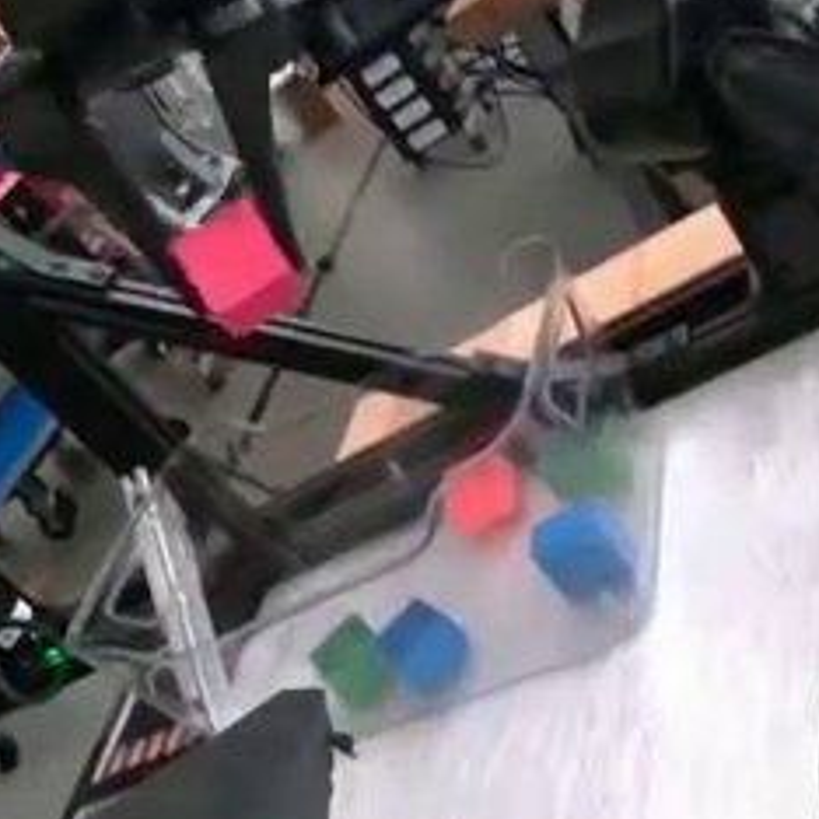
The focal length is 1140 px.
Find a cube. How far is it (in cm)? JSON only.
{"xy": [236, 264], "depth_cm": 37.6}
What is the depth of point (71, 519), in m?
3.491
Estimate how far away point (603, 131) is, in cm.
48.8
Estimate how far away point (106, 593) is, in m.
0.603
